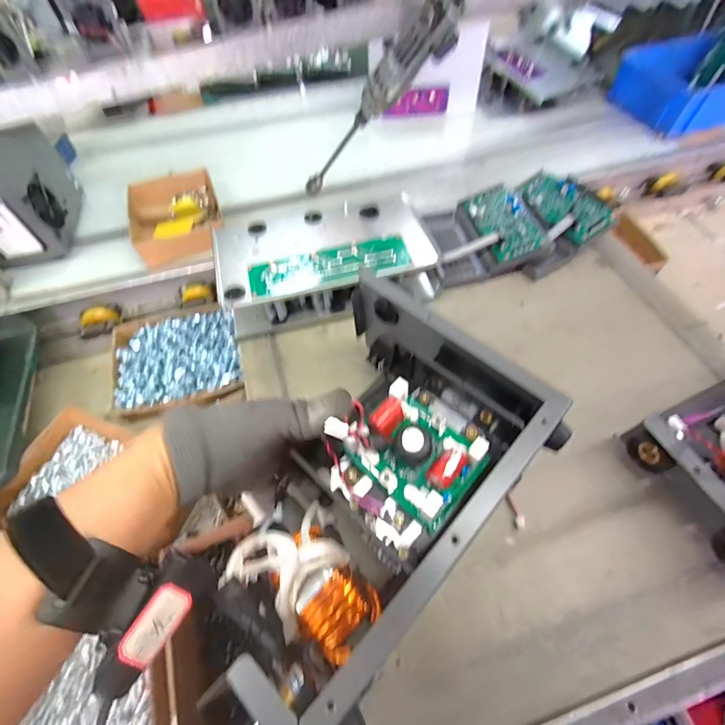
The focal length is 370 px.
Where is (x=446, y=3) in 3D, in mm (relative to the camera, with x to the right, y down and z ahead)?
(78, -336, 344)

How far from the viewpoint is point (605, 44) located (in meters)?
0.80

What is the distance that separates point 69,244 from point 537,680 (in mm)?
820

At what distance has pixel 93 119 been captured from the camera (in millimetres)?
877

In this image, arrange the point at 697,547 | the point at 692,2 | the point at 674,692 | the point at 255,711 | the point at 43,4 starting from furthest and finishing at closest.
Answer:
the point at 43,4 > the point at 692,2 > the point at 697,547 > the point at 674,692 > the point at 255,711

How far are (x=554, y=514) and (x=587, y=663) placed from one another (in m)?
0.12

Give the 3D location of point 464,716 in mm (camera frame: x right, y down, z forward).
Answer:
(81, 281, 292)

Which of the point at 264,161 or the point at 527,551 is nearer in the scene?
the point at 527,551

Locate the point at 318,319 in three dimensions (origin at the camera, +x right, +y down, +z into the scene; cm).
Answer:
(-6.0, -6.0, 50.7)

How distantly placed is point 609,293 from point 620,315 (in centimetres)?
4.2

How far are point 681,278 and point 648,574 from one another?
674 millimetres

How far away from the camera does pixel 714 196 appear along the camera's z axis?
30.94 inches

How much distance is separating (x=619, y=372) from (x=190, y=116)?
989 millimetres

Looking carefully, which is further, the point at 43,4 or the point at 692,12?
the point at 43,4

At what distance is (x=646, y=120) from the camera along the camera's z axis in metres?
0.76

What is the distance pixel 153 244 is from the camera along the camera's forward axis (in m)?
0.55

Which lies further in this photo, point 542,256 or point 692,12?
point 692,12

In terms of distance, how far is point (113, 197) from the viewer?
0.78 m

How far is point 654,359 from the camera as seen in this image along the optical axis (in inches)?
18.71

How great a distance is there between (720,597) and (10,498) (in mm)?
756

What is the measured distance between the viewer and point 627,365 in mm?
483

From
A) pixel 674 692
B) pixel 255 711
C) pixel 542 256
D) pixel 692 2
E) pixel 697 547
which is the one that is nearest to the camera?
pixel 255 711

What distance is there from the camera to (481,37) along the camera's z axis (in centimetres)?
69.8
